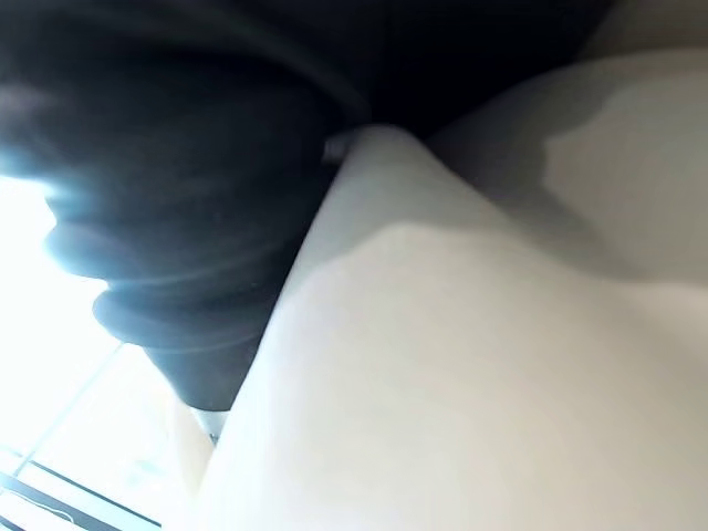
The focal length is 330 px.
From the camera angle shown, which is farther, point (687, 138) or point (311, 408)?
point (687, 138)

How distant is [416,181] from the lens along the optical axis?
0.090 m

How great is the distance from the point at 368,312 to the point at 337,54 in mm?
61

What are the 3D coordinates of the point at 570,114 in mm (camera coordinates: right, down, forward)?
(74, -53, 110)

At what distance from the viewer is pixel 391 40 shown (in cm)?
10.4

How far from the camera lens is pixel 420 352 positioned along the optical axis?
2.68 inches

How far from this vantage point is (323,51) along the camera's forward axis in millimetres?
78

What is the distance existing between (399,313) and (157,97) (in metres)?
0.068

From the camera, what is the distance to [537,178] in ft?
0.352

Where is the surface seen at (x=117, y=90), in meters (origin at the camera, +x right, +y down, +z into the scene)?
(-0.046, -0.038, 0.068)

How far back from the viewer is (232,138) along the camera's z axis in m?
0.078

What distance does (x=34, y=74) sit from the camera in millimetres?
65

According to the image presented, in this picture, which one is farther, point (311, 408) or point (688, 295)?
point (688, 295)

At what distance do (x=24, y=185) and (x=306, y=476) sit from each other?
97 mm

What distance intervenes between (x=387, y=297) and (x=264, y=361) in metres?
0.029

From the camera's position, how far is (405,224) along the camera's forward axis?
83mm

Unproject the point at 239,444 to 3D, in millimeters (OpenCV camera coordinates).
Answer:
(-22, 34, 69)

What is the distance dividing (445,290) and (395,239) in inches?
0.68

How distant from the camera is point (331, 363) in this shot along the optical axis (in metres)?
0.062

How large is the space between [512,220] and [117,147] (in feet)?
0.320
